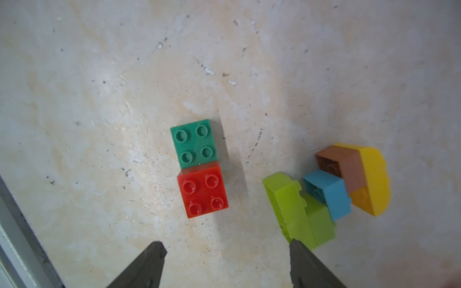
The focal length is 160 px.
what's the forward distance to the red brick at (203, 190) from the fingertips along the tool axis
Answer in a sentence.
In the pointing direction, the distance still to close between the jaws and the red brick at (203, 190) is 1.2 inches.
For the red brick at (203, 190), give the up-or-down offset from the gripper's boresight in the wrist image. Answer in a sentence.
Relative to where the jaws point in the wrist view, the red brick at (203, 190) is 0.5 inches up.
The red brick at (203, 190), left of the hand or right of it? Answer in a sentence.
Aligning the TCP with the red brick at (203, 190) requires a shift to the left.
